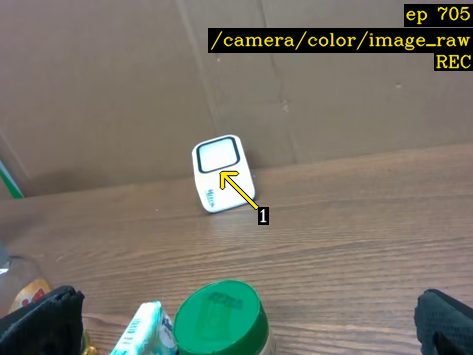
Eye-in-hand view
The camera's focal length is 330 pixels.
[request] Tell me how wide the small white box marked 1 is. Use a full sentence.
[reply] Edge to edge, the small white box marked 1 spans 3.5 inches.
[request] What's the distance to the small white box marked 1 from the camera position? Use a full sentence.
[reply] The scene depth at the small white box marked 1 is 21.0 inches.
